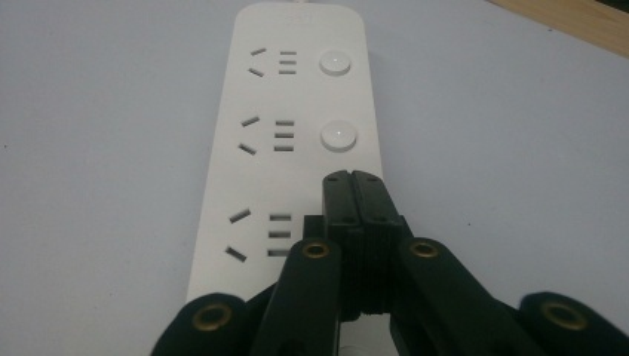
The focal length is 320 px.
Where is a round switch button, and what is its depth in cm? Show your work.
Location: (338, 134)
Endpoints: (321, 136), (356, 136)
Size in the image = 356 - 321 = 35 px
Real size ≈ 1.5 cm
Distance from the camera = focal length * real size / size in the image = 320 * 1.5 / 35 = 13.7 cm
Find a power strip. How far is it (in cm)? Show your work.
Location: (295, 134)
Endpoints: (214, 144), (381, 173)
Size in the image = sqrt((381 - 214)^2 + (173 - 144)^2) = 169 px
Real size ≈ 6.7 cm
Distance from the camera = focal length * real size / size in the image = 320 * 6.7 / 169 = 12.7 cm
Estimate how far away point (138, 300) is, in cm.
12.9
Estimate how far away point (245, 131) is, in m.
0.132
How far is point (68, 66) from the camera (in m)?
0.187
